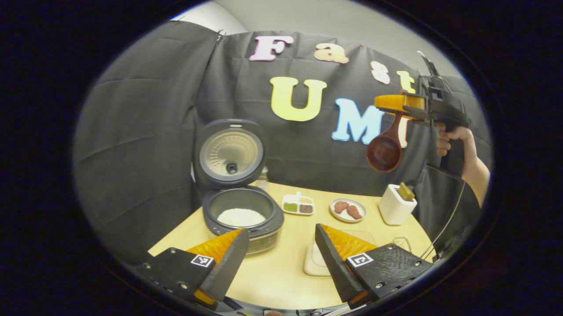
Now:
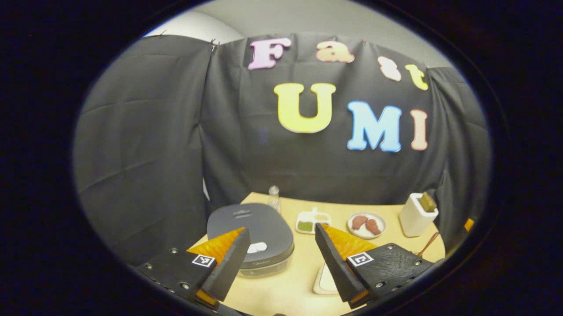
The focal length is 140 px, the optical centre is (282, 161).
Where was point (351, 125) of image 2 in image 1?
[336, 118]
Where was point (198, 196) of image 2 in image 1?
[185, 175]
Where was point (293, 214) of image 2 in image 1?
[278, 196]
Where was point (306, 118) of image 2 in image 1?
[296, 108]
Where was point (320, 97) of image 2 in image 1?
[311, 91]
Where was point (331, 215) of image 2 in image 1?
[315, 199]
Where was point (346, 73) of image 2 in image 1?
[339, 72]
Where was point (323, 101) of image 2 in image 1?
[314, 94]
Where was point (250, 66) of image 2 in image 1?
[251, 58]
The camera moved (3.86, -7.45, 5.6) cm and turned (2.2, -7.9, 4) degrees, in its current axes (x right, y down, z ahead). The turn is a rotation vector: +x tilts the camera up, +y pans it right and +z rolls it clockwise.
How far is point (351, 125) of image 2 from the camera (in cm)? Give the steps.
Match in image 1: (336, 118)
Lens distortion: too large to triangulate
Depth by eye ≈ 70.4 cm
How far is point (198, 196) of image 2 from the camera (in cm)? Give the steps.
Match in image 1: (185, 175)
Lens distortion: too large to triangulate
Depth by eye ≈ 79.4 cm
